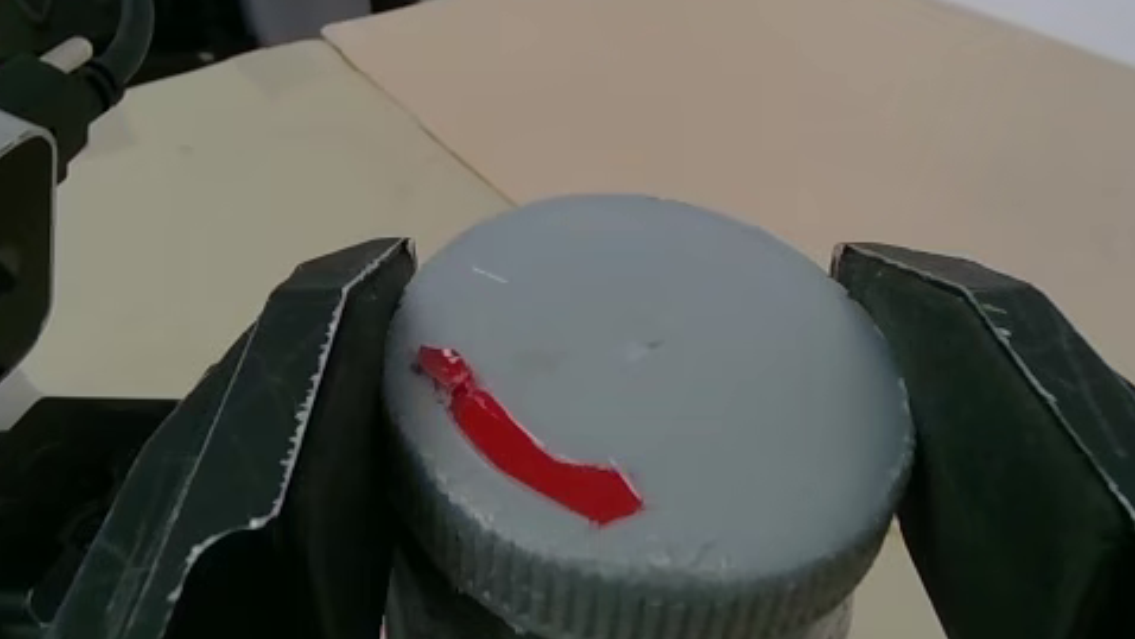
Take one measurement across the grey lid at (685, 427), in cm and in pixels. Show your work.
Actual size ≈ 4.3 cm
Edges: (392, 427), (910, 427)
Size in the image = 910 - 392 = 518 px
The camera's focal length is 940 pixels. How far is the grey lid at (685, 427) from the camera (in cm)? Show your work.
Distance from the camera = focal length × actual size / size in the image = 940 × 4.3 / 518 = 7.8 cm
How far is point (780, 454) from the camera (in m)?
0.073
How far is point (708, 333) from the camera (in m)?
0.084
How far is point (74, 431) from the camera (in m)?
0.134
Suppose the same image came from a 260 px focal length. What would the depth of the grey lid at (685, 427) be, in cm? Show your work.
Distance from the camera = focal length × actual size / size in the image = 260 × 4.3 / 518 = 2.2 cm
